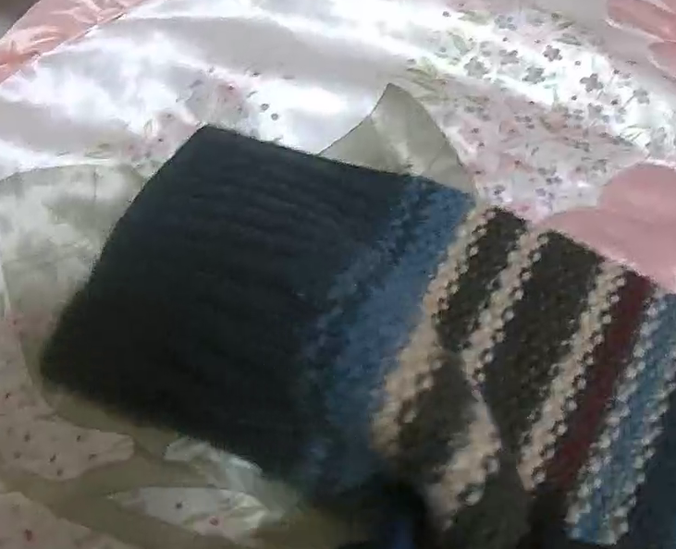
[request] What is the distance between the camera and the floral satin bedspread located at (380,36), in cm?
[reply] 20.8 centimetres.
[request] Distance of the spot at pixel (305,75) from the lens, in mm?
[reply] 193 millimetres.
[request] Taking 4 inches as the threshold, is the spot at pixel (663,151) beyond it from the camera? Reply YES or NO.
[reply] YES.
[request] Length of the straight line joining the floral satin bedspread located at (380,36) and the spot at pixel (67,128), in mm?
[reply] 119 millimetres.
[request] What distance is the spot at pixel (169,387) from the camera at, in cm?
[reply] 12.0 centimetres.
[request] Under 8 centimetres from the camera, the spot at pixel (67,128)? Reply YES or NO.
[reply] NO.
